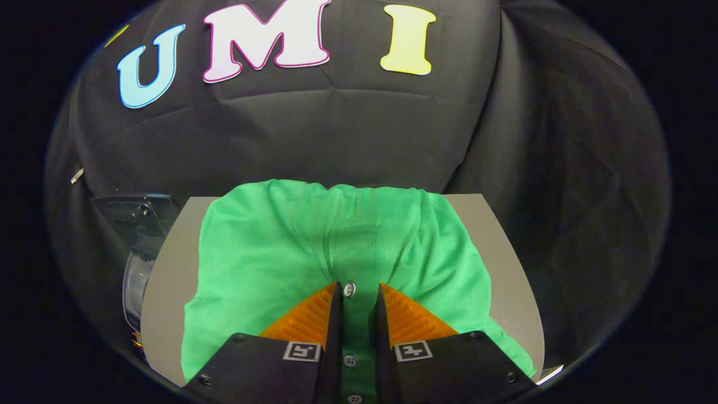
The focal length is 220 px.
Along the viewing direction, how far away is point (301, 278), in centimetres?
14.3 centimeters.

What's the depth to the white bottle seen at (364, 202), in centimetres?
Not in this picture.

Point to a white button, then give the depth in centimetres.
(348, 289), 13.3 centimeters

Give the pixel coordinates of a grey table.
(508, 270)

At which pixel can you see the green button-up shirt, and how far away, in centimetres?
(276, 255), 15.2 centimeters

